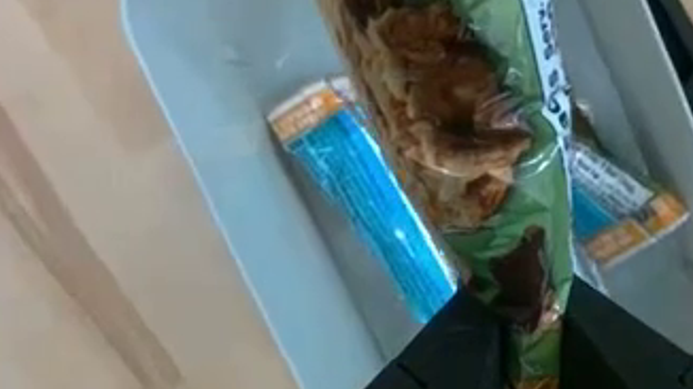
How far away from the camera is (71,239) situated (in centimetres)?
28.7

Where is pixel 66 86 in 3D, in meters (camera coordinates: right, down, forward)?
(-0.102, -0.041, 0.280)

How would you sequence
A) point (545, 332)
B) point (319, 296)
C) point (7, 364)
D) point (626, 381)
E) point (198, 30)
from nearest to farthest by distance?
point (626, 381) → point (545, 332) → point (198, 30) → point (319, 296) → point (7, 364)

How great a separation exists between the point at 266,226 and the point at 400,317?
2.81 inches

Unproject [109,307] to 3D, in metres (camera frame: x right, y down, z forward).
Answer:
(-0.090, 0.044, 0.288)

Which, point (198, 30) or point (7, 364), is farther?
point (7, 364)

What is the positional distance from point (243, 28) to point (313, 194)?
0.208 feet

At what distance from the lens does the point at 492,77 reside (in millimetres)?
78

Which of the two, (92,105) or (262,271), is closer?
(262,271)

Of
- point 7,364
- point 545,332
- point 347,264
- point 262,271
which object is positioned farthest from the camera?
point 7,364

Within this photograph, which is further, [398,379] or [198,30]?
[198,30]

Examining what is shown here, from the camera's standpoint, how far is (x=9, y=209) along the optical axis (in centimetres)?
28.8

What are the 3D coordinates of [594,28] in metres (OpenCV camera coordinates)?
(0.088, -0.059, 0.235)

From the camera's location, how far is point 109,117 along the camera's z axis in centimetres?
27.9

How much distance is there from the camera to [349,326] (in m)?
0.260

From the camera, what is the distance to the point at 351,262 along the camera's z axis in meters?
0.265

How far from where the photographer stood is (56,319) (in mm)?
291

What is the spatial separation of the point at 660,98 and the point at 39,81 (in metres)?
0.225

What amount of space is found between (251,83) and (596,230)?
13.4 centimetres

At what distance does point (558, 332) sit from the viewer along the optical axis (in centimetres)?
8.8

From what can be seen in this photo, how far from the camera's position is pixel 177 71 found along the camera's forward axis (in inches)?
8.06

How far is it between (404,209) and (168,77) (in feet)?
0.276

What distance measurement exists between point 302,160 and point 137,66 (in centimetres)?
7.7
